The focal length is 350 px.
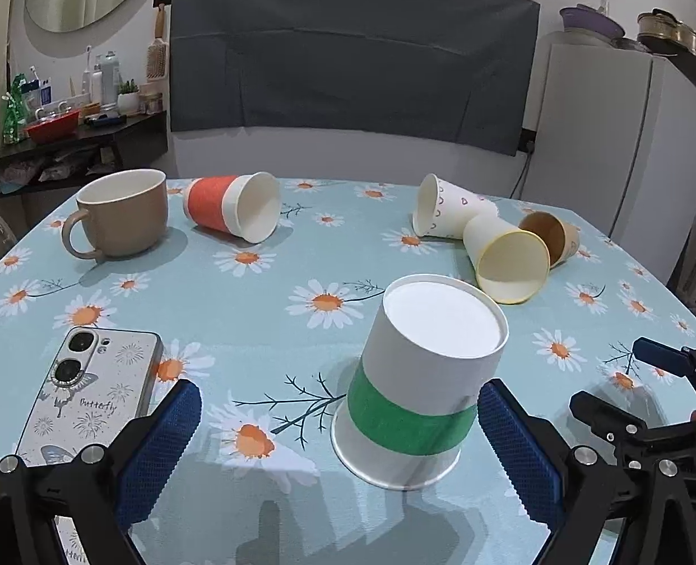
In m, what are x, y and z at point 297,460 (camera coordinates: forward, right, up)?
(0.162, -0.026, -0.093)

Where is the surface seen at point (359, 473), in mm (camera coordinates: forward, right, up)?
(157, 6, -97)

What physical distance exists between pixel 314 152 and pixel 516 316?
0.875 m

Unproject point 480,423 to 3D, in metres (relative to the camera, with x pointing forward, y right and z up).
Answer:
(0.107, 0.047, -0.049)

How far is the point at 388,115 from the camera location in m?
0.966

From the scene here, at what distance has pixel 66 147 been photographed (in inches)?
24.30

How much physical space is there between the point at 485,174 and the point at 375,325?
116.9cm

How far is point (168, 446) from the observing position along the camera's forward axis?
0.265ft

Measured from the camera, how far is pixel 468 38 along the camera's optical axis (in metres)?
0.843

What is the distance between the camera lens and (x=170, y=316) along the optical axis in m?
0.239

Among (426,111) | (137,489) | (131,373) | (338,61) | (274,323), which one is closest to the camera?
(137,489)

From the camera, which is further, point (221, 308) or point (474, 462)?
point (221, 308)

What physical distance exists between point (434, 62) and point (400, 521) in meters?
1.113

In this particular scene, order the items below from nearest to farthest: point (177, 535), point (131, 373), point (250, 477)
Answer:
point (177, 535) < point (250, 477) < point (131, 373)

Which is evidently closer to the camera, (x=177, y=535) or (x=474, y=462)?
(x=177, y=535)

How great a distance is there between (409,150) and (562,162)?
1.727 ft

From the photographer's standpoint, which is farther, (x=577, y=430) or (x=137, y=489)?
(x=577, y=430)

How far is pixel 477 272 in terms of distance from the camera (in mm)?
293

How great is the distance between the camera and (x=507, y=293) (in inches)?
12.38

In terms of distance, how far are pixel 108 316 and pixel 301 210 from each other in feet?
0.886

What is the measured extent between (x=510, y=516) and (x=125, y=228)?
0.368 m

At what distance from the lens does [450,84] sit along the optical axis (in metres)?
0.930

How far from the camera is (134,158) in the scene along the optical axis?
2.369ft
